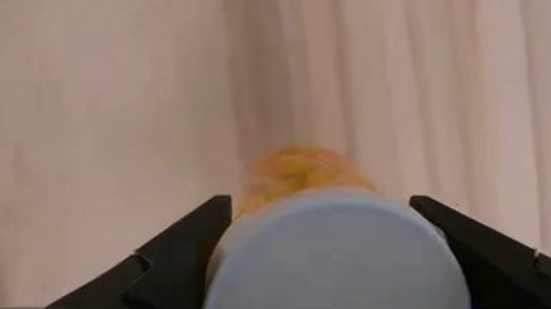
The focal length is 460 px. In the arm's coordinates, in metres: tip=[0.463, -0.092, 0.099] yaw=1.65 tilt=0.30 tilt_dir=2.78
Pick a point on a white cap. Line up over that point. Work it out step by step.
White cap: at (332, 292)
Going straight down, the gripper lands at: (327, 213)
Gap right in the image ≈ -0.007 m
Gap up in the image ≈ -0.003 m
Image right, in the arm's axes = (cos(yaw), sin(yaw)) = (cos(1.65), sin(1.65)) = (-0.079, 0.997)
Image up, in the arm's axes = (-sin(yaw), cos(yaw)) = (-0.997, -0.079)
Move = gap right × image right + gap up × image up = -0.007 × (-0.079, 0.997) + (-0.003) × (-0.997, -0.079) = (0.004, -0.007) m
Goal = tip + move = (0.463, -0.092) + (0.004, -0.007) = (0.467, -0.099) m
Distance to move = √(0.004² + (-0.007)²) = 0.008 m
Lined up before the move (within 0.02 m)? 0.008 < 0.02, so yes
